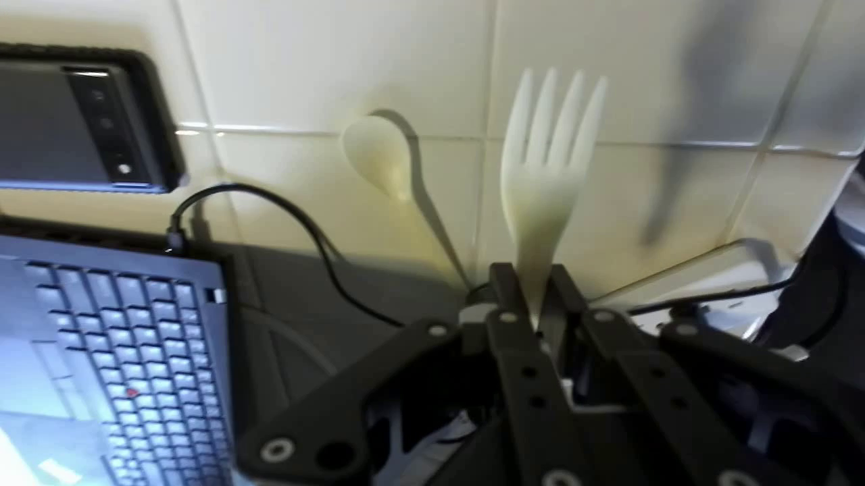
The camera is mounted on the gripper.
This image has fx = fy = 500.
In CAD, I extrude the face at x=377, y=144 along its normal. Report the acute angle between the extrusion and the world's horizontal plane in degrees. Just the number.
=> 86
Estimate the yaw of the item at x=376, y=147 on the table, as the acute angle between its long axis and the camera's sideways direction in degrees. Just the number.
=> 66
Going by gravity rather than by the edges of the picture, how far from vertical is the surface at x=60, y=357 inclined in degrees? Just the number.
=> 89
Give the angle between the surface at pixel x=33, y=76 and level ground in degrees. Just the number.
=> 2
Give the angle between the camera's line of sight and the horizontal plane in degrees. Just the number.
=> 54
